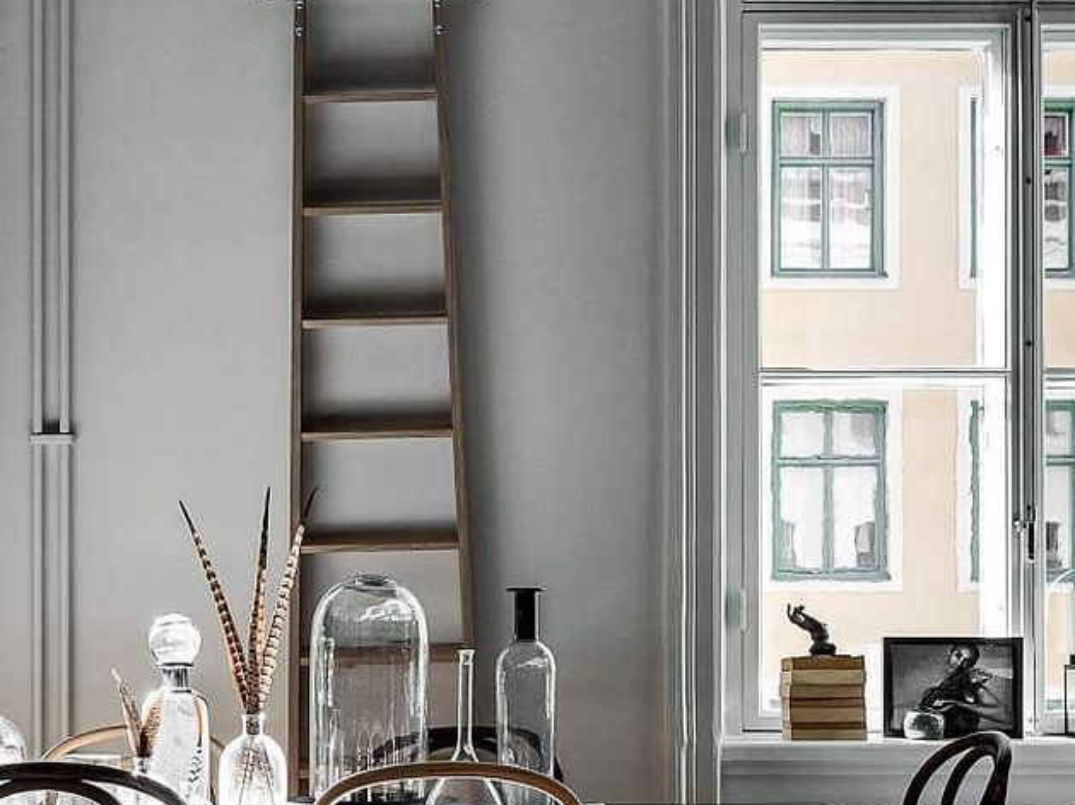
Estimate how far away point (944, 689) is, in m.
5.168
